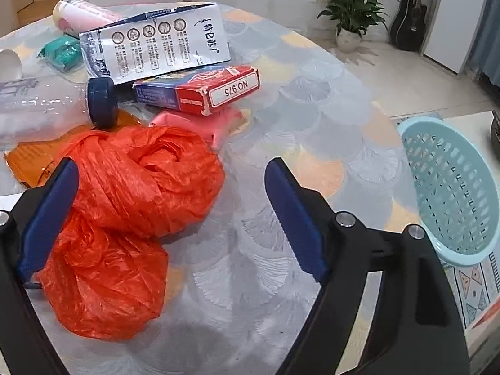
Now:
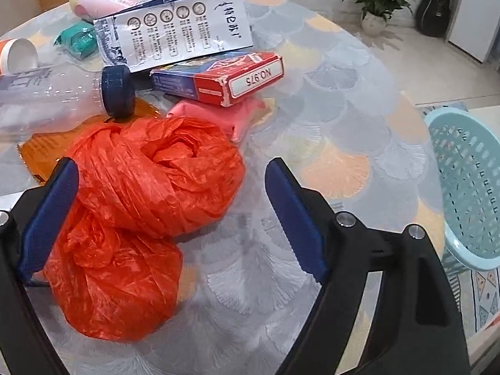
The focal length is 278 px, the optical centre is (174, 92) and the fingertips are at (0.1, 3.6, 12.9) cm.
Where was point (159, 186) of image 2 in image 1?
[146, 188]
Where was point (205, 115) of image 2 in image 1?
[186, 124]
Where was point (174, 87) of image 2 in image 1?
[156, 98]
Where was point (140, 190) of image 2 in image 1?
[128, 192]
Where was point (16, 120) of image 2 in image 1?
[2, 129]
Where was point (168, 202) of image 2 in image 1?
[155, 202]
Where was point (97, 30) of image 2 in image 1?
[82, 43]
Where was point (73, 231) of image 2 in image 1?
[64, 231]
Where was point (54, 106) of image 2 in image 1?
[40, 116]
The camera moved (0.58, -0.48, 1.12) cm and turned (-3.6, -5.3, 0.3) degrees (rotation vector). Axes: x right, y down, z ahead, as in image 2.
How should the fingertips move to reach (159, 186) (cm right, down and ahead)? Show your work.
In image 1: (146, 188)
Lens distortion: too large to triangulate
Depth by eye: about 13.3 cm
Right of the camera: about -0.7 cm
Down from the camera: about 4.7 cm
Offset = (right, down, depth) - fingertips = (-0.7, 4.7, 13.3) - (0.1, 3.6, 12.9) = (-0.8, 1.1, 0.4) cm
Between the fingers? maybe
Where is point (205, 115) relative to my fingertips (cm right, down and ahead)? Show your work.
In image 1: (186, 124)
Lens distortion: small
With the camera's turn undone = (186, 124) rotated by (3.6, 5.3, -0.3) degrees = (212, 106)
Shift in y = 106 - 115 = -9 px, too small to triangulate
Depth by eye: about 18.6 cm
Right of the camera = (x - centre x) * depth / focal length = (205 - 174) * 18.6 / 278 = 2.1 cm
Down from the camera = (y - centre y) * depth / focal length = (115 - 92) * 18.6 / 278 = 1.5 cm
Offset = (right, down, depth) - fingertips = (2.1, 1.5, 18.6) - (0.1, 3.6, 12.9) = (2.0, -2.1, 5.7) cm
Between the fingers? no
